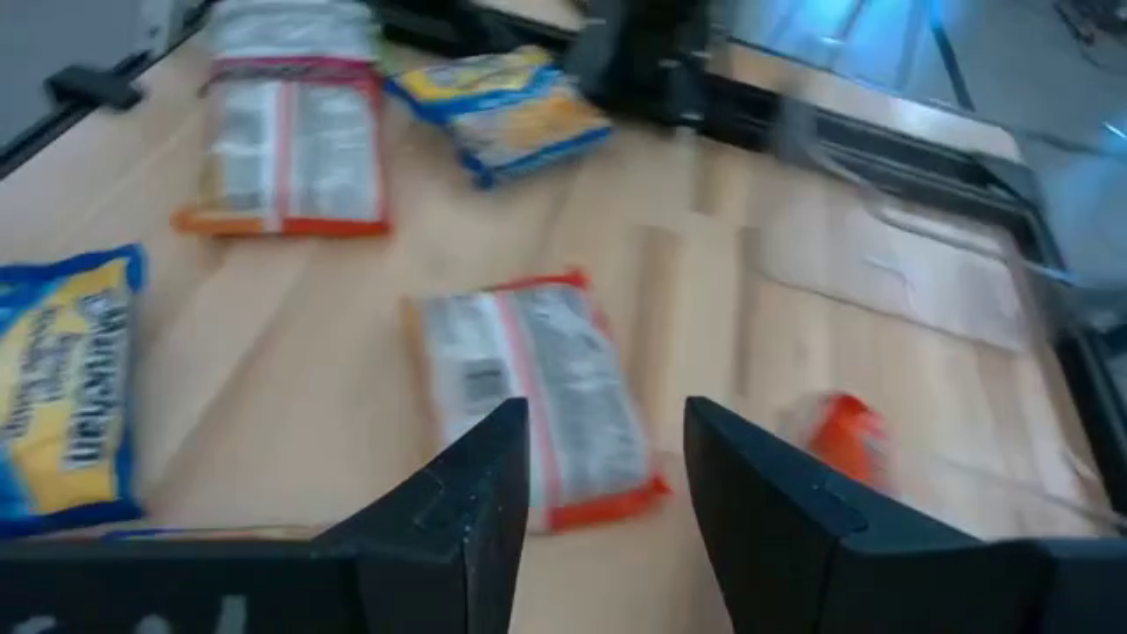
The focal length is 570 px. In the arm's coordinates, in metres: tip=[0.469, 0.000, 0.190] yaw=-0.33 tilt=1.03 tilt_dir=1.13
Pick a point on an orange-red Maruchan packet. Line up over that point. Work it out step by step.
Orange-red Maruchan packet: pixel (511, 340)
Where the gripper would land: (501, 617)
Gap right in the image ≈ -0.008 m
Gap up in the image ≈ 0.125 m
Image right, in the arm's axes = (cos(yaw), sin(yaw)) = (cos(-0.33), sin(-0.33)) = (0.946, -0.324)
Image up, in the arm's axes = (-sin(yaw), cos(yaw)) = (0.324, 0.946)
Move = gap right × image right + gap up × image up = -0.008 × (0.946, -0.324) + 0.125 × (0.324, 0.946) = (0.033, 0.121) m
Target = tip + move = (0.469, 0.000) + (0.033, 0.121) = (0.502, 0.121) m
Length of the move = √(0.033² + 0.121²) = 0.125 m
Lined up already (within 0.02 m)? 0.125 ≥ 0.02, so no
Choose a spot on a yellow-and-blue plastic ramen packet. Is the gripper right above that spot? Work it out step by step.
Yellow-and-blue plastic ramen packet: pixel (67, 298)
Where the gripper would land: (501, 617)
Gap right in the image ≈ -0.226 m
Gap up in the image ≈ 0.123 m
Image right, in the arm's axes = (cos(yaw), sin(yaw)) = (cos(-0.33), sin(-0.33)) = (0.946, -0.324)
Image up, in the arm's axes = (-sin(yaw), cos(yaw)) = (0.324, 0.946)
Move = gap right × image right + gap up × image up = -0.226 × (0.946, -0.324) + 0.123 × (0.324, 0.946) = (-0.174, 0.190) m
Target = tip + move = (0.469, 0.000) + (-0.174, 0.190) = (0.295, 0.190) m
Length of the move = √((-0.174)² + 0.190²) = 0.258 m
Lined up (within 0.02 m)? 0.258 ≥ 0.02, so no
